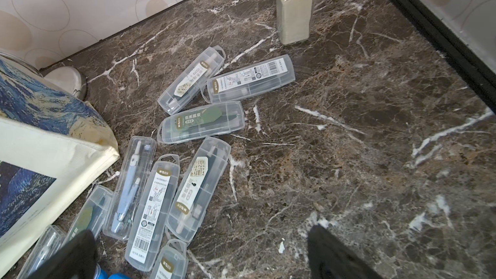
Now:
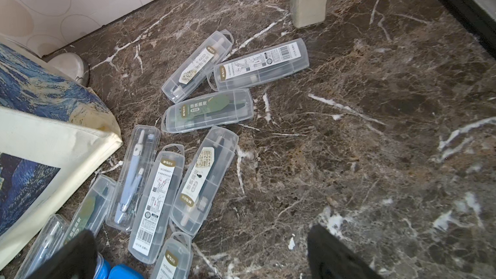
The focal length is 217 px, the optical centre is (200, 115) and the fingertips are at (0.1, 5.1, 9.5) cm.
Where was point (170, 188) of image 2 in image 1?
[166, 196]
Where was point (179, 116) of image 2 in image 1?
[175, 128]
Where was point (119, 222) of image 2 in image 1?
[115, 231]
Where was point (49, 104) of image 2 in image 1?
[51, 117]
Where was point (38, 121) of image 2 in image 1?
[42, 134]
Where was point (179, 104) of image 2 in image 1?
[174, 116]
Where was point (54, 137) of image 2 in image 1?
[54, 149]
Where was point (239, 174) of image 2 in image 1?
[231, 183]
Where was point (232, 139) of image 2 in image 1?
[225, 148]
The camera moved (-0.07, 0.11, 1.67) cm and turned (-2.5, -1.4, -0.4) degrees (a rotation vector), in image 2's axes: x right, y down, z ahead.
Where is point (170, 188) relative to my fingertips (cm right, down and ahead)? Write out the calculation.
Same point in image 1: (166, 196)
Lens distortion: small
With the camera's turn undone = (166, 196) rotated by (2.5, 1.4, 0.4) degrees = (171, 185)
Disparity in y = 185 − 188 = -3 px, too small to triangulate
Estimated depth ≈ 28.6 cm
Right of the camera ≈ -4.0 cm
Down from the camera ≈ 8.9 cm
Offset = (right, down, depth) − fingertips = (-4.0, 8.9, 28.6) − (0.1, 5.1, 9.5) = (-4.1, 3.8, 19.1) cm
Is that point where the fingertips would close? no
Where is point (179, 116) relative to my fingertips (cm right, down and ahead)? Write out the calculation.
Same point in image 1: (175, 128)
Lens distortion: small
With the camera's turn undone = (175, 128) rotated by (2.5, 1.4, 0.4) degrees = (180, 118)
Disparity in y = 118 − 116 = 2 px, too small to triangulate
Estimated depth ≈ 31.7 cm
Right of the camera = (x − centre x) × depth ÷ focal length = (179 − 200) × 31.7 ÷ 217 = -3.1 cm
Down from the camera = (y − centre y) × depth ÷ focal length = (116 − 115) × 31.7 ÷ 217 = 0.1 cm
Offset = (right, down, depth) − fingertips = (-3.1, 0.1, 31.7) − (0.1, 5.1, 9.5) = (-3.2, -5.0, 22.2) cm
Is that point where the fingertips would close? no
